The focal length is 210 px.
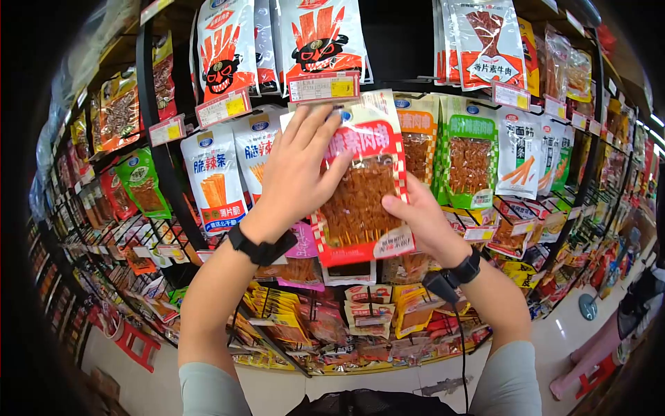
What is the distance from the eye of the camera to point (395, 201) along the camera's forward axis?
0.995ft

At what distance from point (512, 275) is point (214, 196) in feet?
3.45

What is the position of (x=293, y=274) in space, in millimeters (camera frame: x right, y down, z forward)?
(-175, 201, 626)

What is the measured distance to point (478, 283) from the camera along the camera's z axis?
273mm

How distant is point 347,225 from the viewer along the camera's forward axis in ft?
1.08

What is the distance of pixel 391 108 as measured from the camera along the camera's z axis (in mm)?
268

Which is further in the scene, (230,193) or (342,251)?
(230,193)

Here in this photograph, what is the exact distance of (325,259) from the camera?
0.36 meters

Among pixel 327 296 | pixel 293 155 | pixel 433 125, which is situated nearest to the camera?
pixel 293 155

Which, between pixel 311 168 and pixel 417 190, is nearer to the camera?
pixel 311 168

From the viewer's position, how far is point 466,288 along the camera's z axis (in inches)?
11.39

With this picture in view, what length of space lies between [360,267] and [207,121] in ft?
1.91

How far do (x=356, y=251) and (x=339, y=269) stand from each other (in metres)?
0.34

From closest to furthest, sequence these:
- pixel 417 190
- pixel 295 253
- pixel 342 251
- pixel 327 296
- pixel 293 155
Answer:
pixel 293 155 → pixel 417 190 → pixel 342 251 → pixel 295 253 → pixel 327 296

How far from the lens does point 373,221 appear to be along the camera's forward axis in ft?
1.06

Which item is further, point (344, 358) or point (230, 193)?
point (344, 358)

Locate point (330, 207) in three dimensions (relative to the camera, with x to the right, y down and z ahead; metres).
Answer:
(-0.027, -0.003, 0.316)

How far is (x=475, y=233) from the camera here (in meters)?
0.40

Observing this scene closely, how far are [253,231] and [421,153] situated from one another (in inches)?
15.36

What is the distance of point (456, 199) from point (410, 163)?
0.460 ft

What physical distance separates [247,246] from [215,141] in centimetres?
30.2

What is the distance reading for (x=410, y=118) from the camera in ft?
1.42

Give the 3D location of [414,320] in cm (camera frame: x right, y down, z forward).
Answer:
(26.0, 44.5, 74.5)
